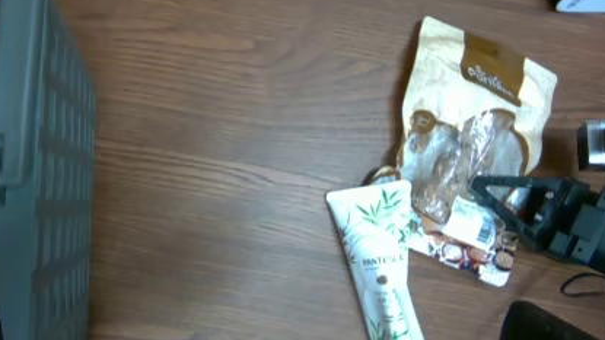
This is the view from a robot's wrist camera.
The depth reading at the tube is 17 inches.
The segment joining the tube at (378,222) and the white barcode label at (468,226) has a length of 3 inches.
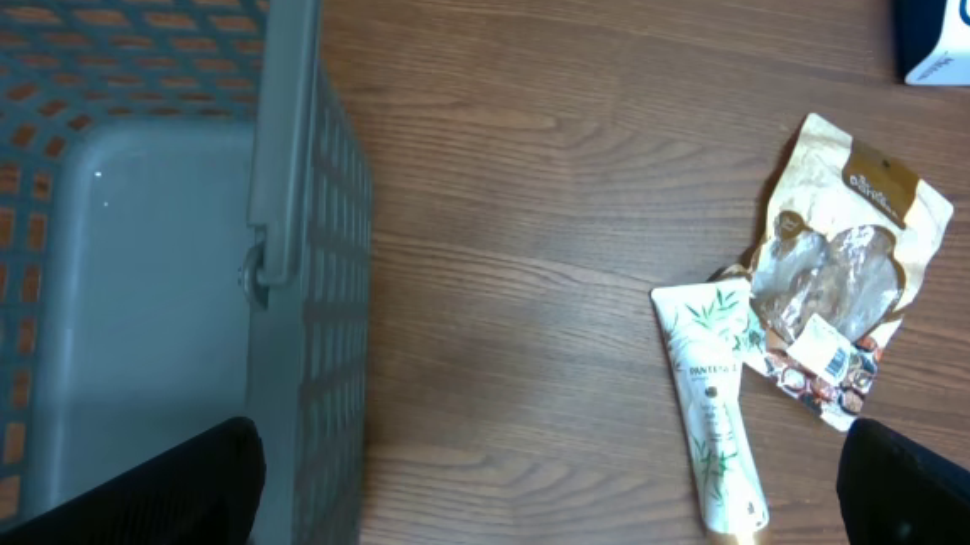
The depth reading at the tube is 17 inches.
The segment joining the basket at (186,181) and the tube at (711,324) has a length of 17 inches.
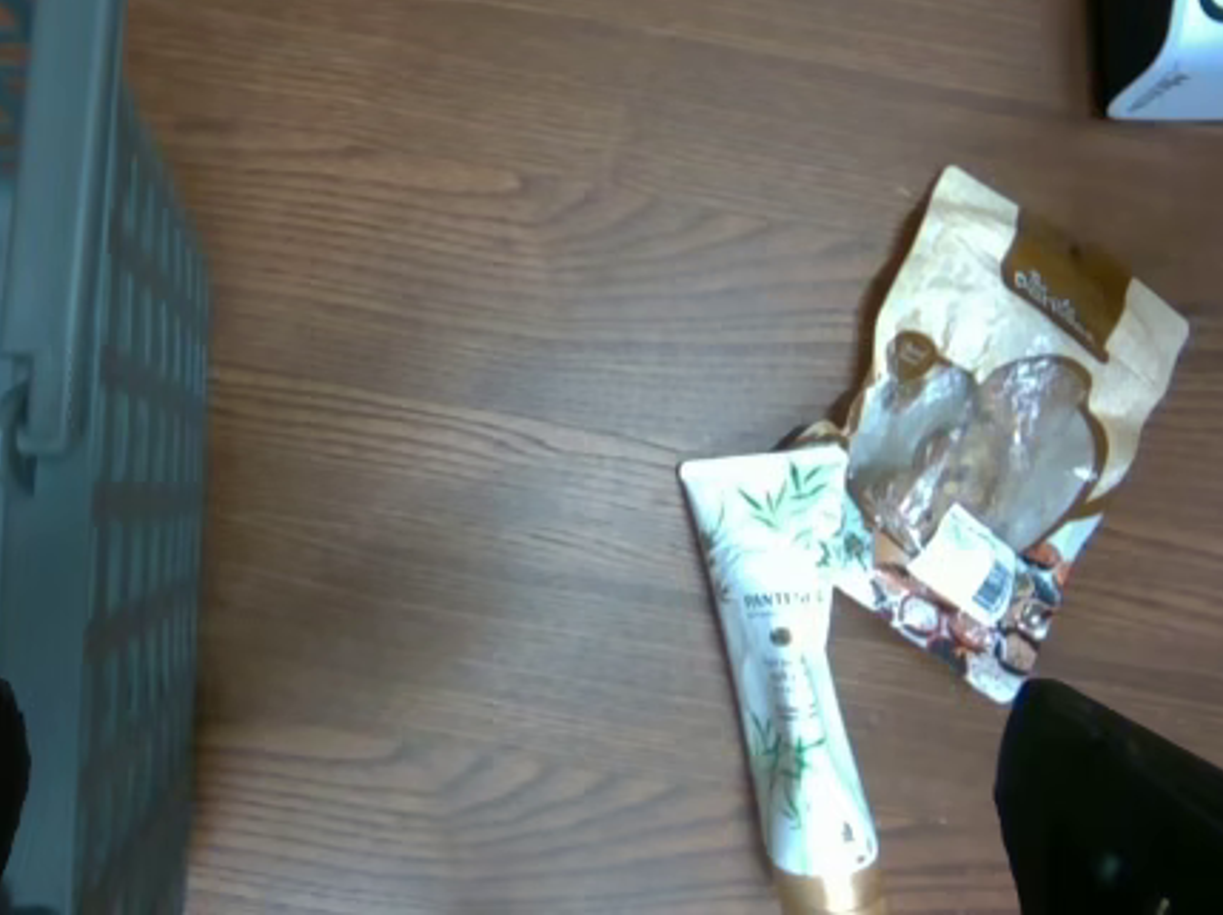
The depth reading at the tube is 17 inches.
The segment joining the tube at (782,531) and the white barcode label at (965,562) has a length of 4 inches.
